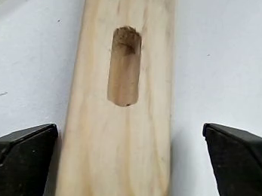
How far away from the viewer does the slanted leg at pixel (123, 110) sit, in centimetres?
8.2 cm
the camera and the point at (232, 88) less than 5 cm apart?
No
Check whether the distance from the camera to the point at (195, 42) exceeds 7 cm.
Yes
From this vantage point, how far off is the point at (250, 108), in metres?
0.116 m
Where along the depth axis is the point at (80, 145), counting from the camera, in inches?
2.9 in
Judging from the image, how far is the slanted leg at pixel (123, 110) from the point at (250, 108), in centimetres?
7.2 cm
